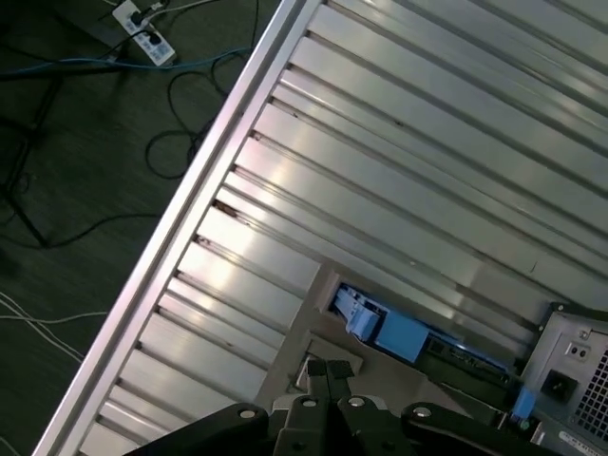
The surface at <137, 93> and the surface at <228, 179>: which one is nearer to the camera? surface at <228, 179>
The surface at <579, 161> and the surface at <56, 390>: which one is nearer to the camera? surface at <579, 161>
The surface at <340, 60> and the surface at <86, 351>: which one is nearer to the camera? surface at <340, 60>
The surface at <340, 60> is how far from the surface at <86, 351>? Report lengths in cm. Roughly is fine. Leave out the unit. 120
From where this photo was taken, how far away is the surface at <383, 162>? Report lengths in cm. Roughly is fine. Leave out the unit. 39
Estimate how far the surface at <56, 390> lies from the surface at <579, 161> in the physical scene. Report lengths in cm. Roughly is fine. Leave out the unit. 143
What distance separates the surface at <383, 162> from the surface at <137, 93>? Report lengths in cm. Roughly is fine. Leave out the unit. 109
